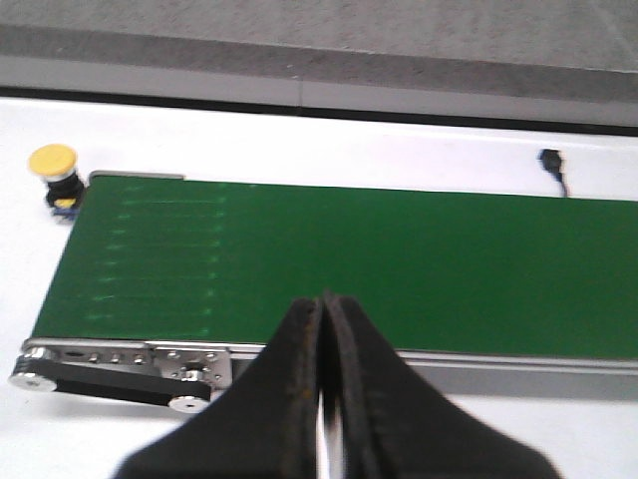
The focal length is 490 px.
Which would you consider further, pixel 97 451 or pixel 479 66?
pixel 479 66

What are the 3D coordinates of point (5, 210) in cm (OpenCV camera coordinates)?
(-29.8, -0.7, 46.7)

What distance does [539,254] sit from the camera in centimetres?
39.1

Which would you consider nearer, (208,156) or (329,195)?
(329,195)

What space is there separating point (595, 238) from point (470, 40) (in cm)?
26.1

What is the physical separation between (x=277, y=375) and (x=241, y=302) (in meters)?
0.27

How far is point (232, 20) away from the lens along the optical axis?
532 mm

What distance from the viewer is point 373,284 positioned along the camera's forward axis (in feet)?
1.19

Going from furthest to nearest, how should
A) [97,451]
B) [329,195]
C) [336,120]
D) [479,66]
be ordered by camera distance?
[336,120]
[479,66]
[329,195]
[97,451]

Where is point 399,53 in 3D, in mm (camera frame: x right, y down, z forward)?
(84, -173, 518)

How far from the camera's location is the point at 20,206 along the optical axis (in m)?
0.47

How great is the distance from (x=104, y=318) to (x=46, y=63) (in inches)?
14.06

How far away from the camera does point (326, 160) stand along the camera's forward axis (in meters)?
0.54

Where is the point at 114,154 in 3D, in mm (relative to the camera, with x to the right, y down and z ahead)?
(-219, -67, 523)

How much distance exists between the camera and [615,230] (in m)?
0.41

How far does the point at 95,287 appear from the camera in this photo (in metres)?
0.34

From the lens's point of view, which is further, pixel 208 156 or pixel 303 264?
pixel 208 156

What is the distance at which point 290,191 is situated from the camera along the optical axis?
41.4 cm

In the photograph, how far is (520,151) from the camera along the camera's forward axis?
577mm

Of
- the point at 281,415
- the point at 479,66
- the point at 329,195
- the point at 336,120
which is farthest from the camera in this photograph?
the point at 336,120

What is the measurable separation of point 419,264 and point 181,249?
181mm

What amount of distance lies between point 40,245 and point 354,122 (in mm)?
356

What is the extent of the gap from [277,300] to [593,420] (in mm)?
264
